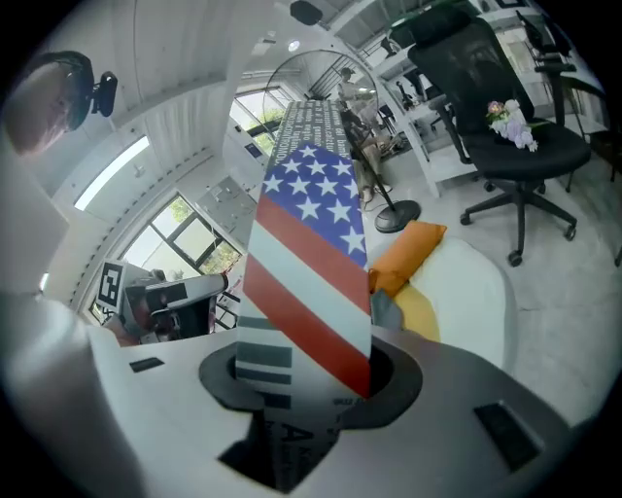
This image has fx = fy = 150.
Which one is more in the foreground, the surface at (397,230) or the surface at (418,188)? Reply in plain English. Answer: Between the surface at (418,188) and the surface at (397,230), the nearer to the camera turns out to be the surface at (397,230).
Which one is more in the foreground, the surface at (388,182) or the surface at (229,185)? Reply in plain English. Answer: Between the surface at (229,185) and the surface at (388,182), the nearer to the camera turns out to be the surface at (388,182).
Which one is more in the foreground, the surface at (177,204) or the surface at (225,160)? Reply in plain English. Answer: Between the surface at (225,160) and the surface at (177,204), the nearer to the camera turns out to be the surface at (177,204).
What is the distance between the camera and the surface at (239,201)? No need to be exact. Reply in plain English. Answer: Looking through the camera, the surface at (239,201) is about 2.8 metres away.
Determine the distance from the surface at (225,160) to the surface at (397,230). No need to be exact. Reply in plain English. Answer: A string stretched from the surface at (225,160) to the surface at (397,230) would measure 4.0 metres.
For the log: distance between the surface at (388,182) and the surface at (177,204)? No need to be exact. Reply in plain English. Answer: Between the surface at (388,182) and the surface at (177,204), the distance is 4.2 metres.
